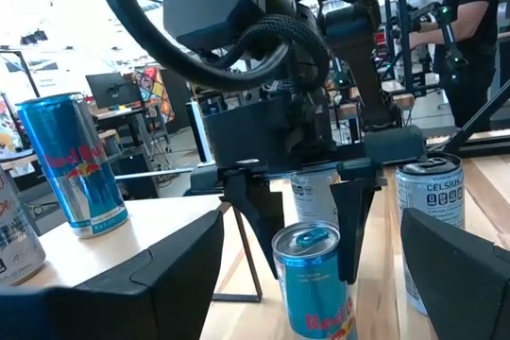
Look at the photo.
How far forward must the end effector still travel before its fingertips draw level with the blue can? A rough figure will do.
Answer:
7cm
